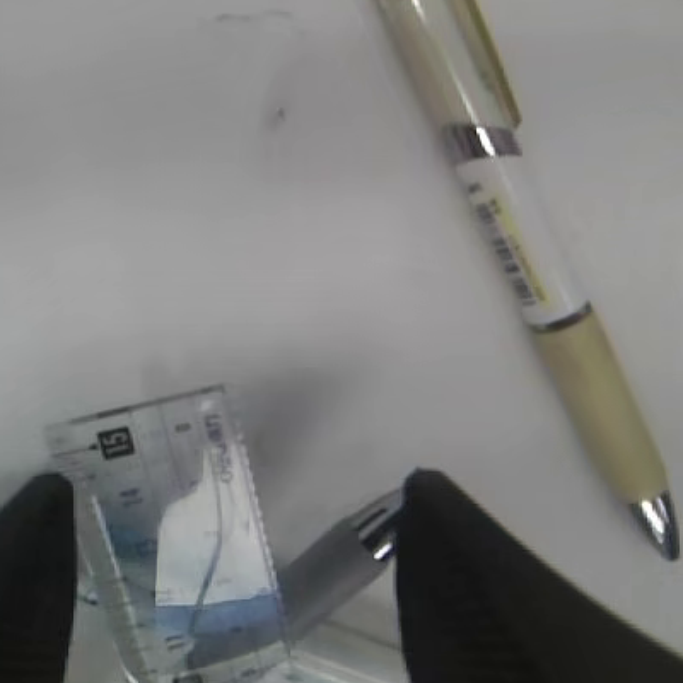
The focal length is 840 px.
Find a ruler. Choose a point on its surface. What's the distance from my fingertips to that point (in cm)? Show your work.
Where the fingertips would meet: at (237, 533), depth ≈ 12.0 cm
Ruler: at (171, 528), depth ≈ 13.1 cm
Forward = object depth − fingertip depth = 13.1 − 12.0 = 1.1 cm
Right of the fingertips ≈ -1.0 cm
Down from the fingertips ≈ 0.2 cm
Straight-line distance = √(forward² + right² + down²) = √(1.1² + (-1.0)² + 0.2²) = 1.5 cm
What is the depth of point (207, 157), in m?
0.155
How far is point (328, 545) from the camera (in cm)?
14.6
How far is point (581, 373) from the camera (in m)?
0.155
